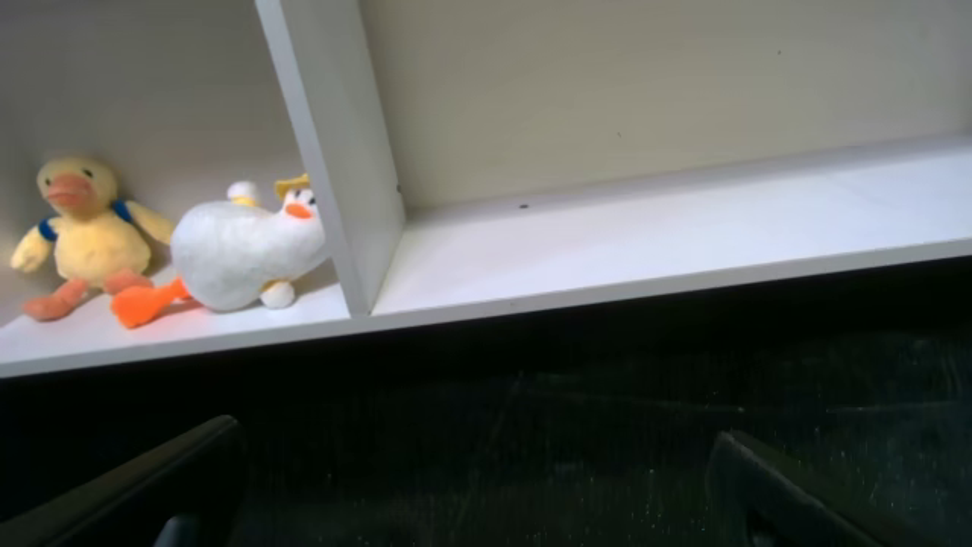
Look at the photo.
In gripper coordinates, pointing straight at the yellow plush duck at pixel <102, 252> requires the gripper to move down.
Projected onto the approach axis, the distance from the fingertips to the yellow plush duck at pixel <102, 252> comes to 28.3 centimetres.
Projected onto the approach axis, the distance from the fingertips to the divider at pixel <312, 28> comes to 23.7 centimetres.
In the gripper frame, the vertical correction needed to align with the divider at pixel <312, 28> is 6.6 centimetres up.
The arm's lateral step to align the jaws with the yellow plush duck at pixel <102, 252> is 31.4 centimetres to the left.
